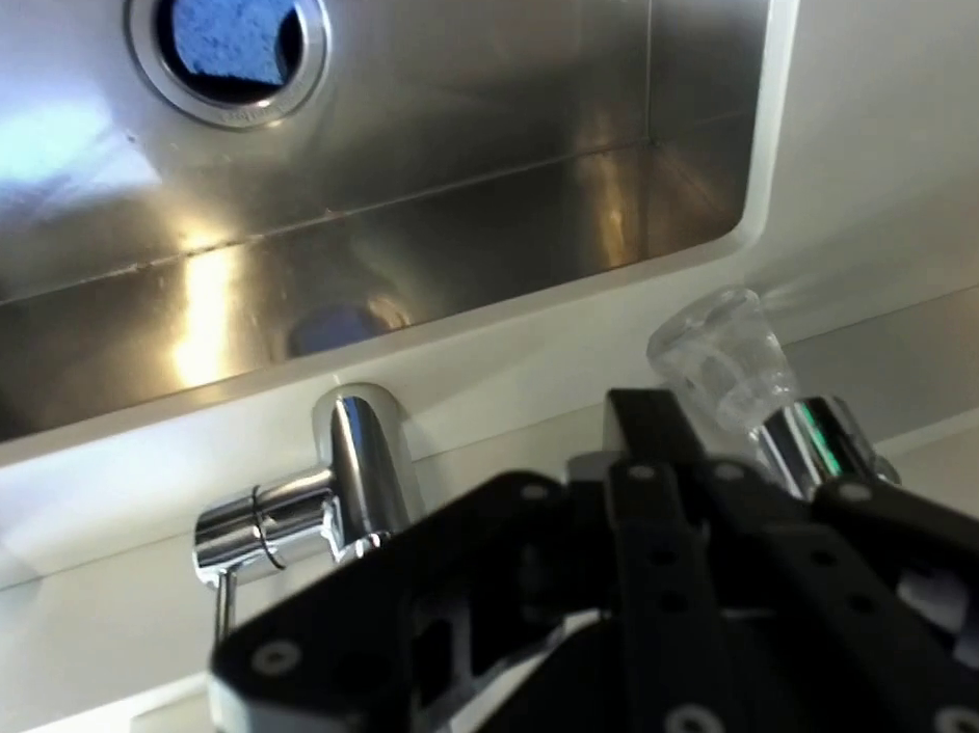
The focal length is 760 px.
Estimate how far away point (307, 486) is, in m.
0.418
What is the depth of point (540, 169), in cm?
59.9
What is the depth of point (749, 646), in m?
0.090
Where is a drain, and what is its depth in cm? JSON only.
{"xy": [233, 103], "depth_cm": 50.4}
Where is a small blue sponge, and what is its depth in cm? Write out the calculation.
Position in the image: (229, 18)
Opposite edges: (173, 35), (276, 35)
Size in the image = 276 − 173 = 103 px
Real size ≈ 6.2 cm
Depth = focal length × real size / size in the image = 760 × 6.2 / 103 = 45.7 cm
